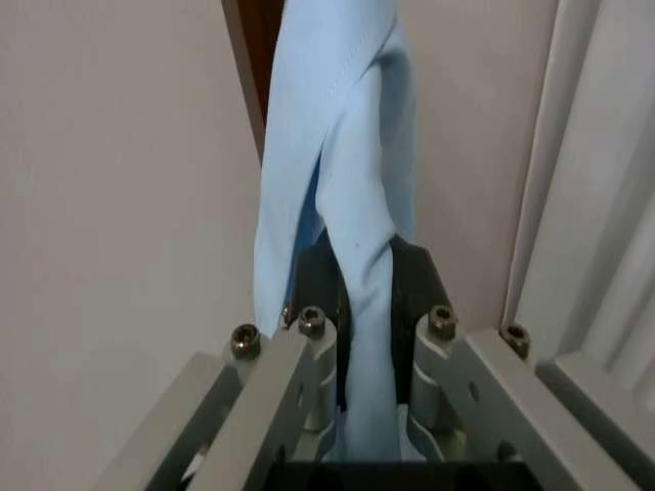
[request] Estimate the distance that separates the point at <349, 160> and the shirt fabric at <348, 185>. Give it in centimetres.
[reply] 0.7
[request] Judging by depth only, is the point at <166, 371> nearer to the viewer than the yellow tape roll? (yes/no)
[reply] Not in frame
